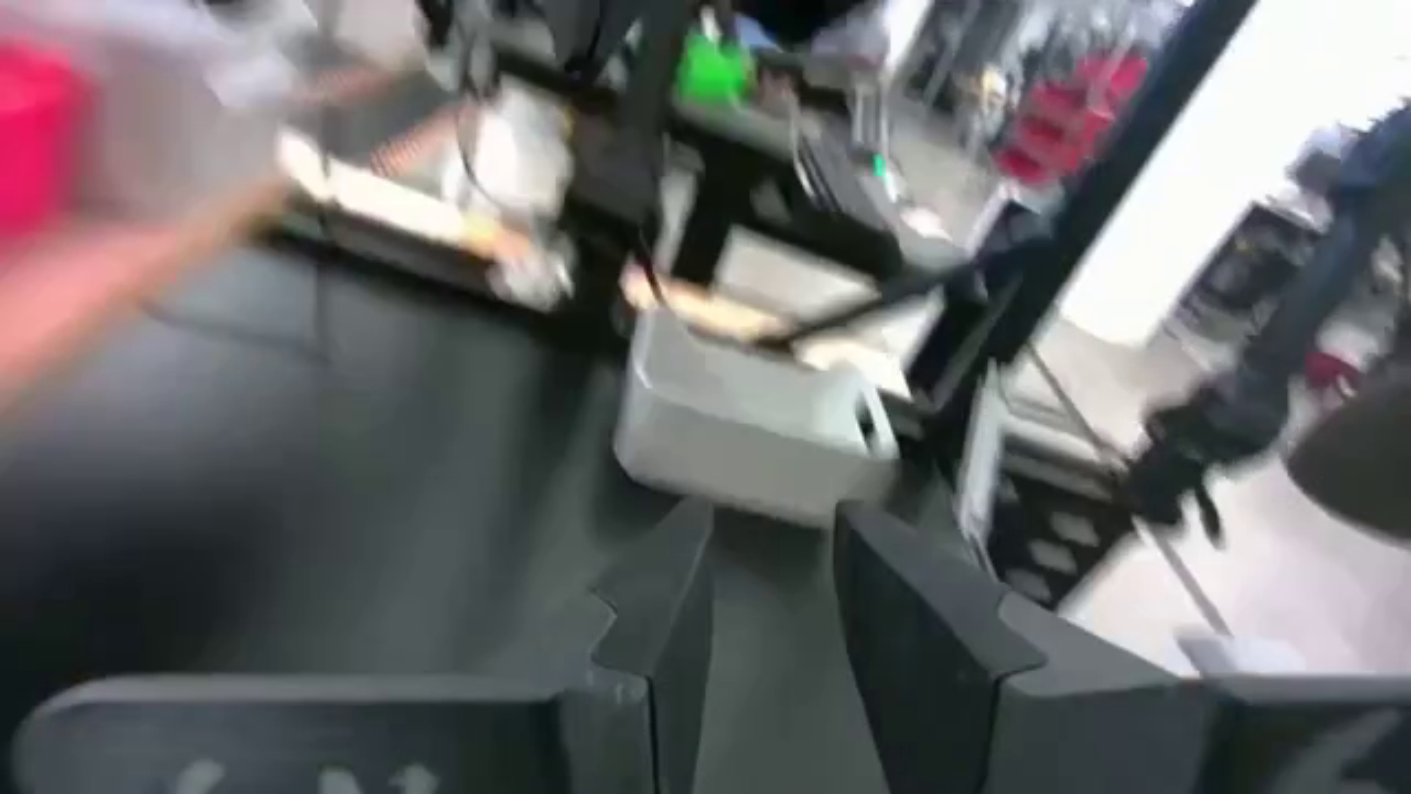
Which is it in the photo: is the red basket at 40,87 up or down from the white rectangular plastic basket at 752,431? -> Up.
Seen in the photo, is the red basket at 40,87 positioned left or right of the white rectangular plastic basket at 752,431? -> Left.
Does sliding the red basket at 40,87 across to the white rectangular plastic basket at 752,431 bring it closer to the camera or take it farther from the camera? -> Farther.
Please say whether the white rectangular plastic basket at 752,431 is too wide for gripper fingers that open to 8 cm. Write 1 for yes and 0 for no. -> 1
